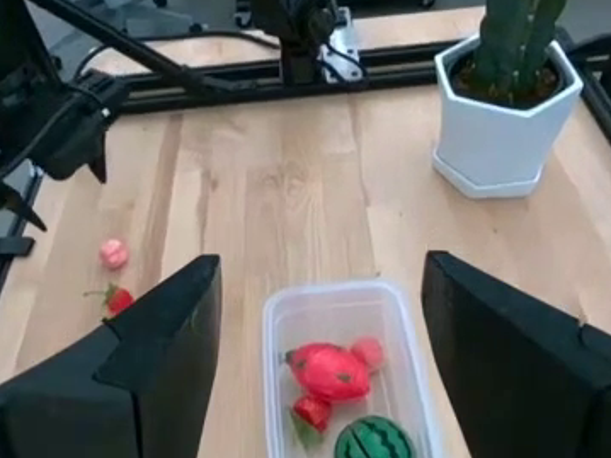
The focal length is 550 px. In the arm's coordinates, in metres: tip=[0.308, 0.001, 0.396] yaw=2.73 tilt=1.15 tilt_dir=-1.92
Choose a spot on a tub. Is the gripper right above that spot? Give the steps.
Tub: at (346, 400)
Spot straight below the gripper: below the image
Error right in the image ≈ 0.003 m
Error up in the image ≈ 0.136 m
Image right, in the arm's axes = (cos(yaw), sin(yaw)) = (cos(2.73), sin(2.73)) = (-0.916, 0.400)
Image up, in the arm's axes = (-sin(yaw), cos(yaw)) = (-0.400, -0.916)
Move = error right × image right + error up × image up = 0.003 × (-0.916, 0.400) + 0.136 × (-0.400, -0.916) = (-0.057, -0.123) m
New position = tip + move = (0.308, 0.001) + (-0.057, -0.123) = (0.251, -0.122) m
Distance to move = √((-0.057)² + (-0.123)²) = 0.136 m
Lined up (within 0.02 m)? 0.136 ≥ 0.02, so no
